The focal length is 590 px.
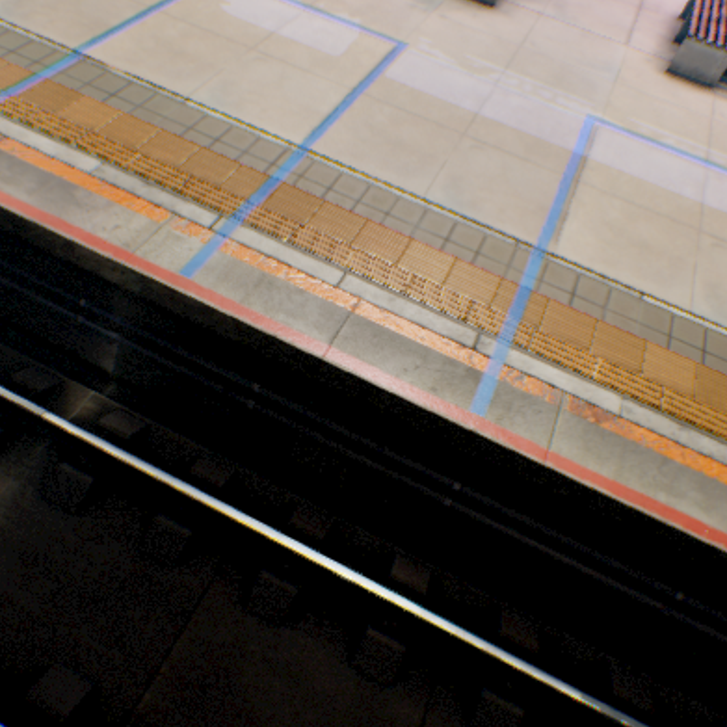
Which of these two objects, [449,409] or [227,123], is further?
[227,123]

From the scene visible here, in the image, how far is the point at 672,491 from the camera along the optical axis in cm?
494

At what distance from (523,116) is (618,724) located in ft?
23.0

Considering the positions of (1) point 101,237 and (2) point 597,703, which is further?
(1) point 101,237

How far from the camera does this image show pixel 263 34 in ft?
26.7

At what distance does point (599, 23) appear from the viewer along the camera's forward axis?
10.6 meters

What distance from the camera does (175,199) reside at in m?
5.86

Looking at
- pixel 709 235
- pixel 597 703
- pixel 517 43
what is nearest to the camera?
pixel 597 703

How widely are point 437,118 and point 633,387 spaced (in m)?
4.26

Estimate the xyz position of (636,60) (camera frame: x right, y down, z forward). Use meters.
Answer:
(4.38, -4.88, 9.91)

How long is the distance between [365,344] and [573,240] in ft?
9.64

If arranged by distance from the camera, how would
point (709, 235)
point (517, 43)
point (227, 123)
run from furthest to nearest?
point (517, 43) → point (709, 235) → point (227, 123)

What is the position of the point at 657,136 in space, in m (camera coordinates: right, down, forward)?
(4.03, -3.12, 8.47)

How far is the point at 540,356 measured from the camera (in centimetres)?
554

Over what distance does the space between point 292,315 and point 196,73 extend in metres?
3.95

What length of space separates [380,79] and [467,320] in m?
4.21

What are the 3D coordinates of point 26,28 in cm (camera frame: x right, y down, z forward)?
(-411, -408, 714)

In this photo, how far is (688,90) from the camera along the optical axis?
31.4 ft

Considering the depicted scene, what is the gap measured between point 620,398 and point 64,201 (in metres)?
5.46

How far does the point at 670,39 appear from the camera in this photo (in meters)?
10.7

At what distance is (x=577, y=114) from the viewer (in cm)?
843

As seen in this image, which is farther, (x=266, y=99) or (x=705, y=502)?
(x=266, y=99)

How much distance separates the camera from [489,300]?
586 cm
